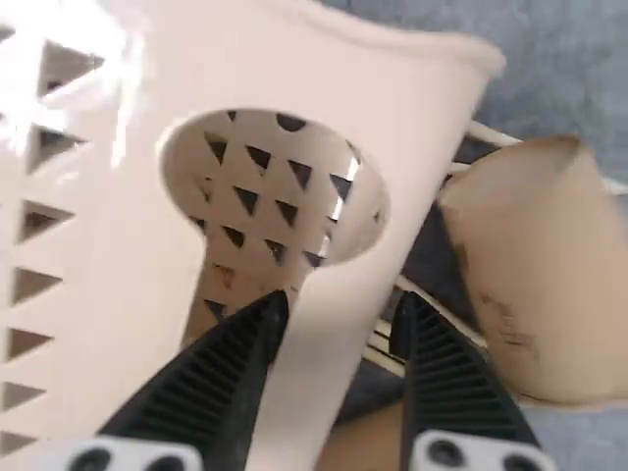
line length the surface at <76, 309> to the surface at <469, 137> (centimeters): 16
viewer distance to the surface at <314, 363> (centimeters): 14
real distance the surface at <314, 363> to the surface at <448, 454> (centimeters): 6
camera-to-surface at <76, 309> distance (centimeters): 12
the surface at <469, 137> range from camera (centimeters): 19
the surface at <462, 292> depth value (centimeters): 21
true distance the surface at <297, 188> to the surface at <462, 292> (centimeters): 10
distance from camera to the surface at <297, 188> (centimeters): 19
